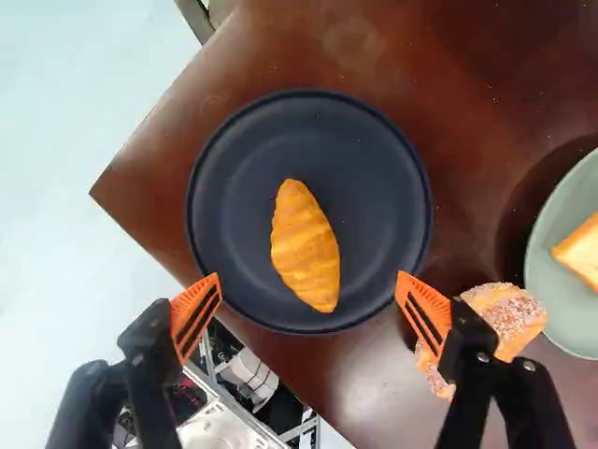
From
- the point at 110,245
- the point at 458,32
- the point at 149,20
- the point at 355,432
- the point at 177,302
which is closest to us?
the point at 177,302

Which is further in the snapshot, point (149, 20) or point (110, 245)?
point (110, 245)

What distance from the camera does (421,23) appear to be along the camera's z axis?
8.13 inches

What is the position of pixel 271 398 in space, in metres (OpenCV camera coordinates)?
(-0.121, 0.550, 0.748)

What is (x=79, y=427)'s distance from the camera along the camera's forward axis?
0.078m

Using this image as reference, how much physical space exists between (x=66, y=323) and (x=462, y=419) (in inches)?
73.48

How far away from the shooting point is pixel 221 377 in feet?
2.259

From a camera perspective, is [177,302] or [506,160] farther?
[506,160]

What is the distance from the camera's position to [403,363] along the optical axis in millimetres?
276

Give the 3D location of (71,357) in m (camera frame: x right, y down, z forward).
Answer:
(-1.388, 0.723, 1.263)

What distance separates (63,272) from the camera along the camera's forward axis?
1.158 metres

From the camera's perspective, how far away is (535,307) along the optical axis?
0.658 ft

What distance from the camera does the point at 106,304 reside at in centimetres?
116.9

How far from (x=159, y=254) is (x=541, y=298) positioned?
0.441m

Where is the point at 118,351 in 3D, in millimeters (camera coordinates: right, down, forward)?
(-1051, 647, 1218)

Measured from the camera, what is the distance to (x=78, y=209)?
107.5 centimetres

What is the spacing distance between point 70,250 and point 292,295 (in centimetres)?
148.7

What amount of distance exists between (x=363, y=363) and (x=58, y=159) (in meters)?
1.541

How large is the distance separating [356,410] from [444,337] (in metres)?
0.250

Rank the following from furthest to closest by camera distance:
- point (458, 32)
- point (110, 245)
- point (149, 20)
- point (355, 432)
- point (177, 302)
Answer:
point (110, 245) > point (149, 20) > point (355, 432) > point (458, 32) > point (177, 302)

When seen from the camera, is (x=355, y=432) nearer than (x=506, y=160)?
No

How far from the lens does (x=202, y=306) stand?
0.151 meters

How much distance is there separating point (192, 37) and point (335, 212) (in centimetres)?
110.8
